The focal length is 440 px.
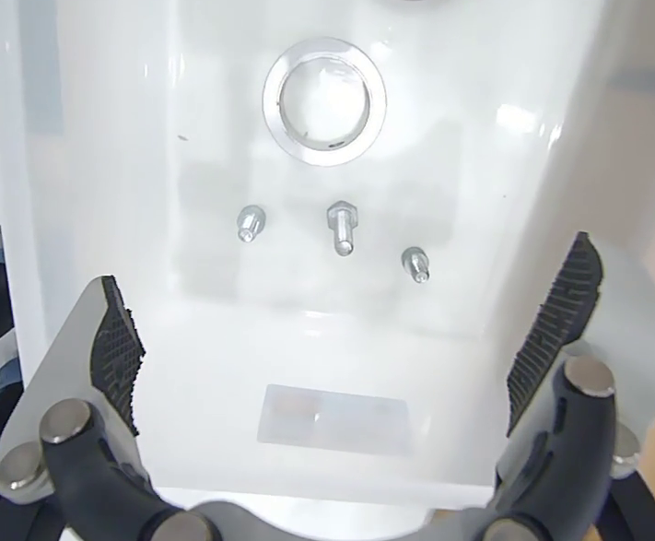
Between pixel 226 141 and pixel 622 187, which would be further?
pixel 226 141

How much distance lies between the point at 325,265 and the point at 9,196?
13.7 centimetres

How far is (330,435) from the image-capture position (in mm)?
172

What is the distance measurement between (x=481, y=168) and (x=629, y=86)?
66mm

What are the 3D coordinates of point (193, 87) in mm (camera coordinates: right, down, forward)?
(-58, -77, 185)

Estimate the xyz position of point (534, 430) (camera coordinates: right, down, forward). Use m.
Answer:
(0.036, 0.029, 0.078)

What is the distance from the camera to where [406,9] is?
169 millimetres

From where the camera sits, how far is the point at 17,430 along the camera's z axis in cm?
8.3

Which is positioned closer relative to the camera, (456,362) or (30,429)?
(30,429)

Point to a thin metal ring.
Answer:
(326, 99)

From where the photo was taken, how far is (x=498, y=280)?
22.2cm

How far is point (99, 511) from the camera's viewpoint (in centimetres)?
6.8

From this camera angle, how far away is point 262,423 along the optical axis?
17.3cm

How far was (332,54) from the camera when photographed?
0.170 meters

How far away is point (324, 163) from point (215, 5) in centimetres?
7.5

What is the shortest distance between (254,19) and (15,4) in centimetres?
10.0

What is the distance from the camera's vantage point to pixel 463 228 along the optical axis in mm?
211

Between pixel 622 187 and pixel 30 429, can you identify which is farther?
pixel 622 187
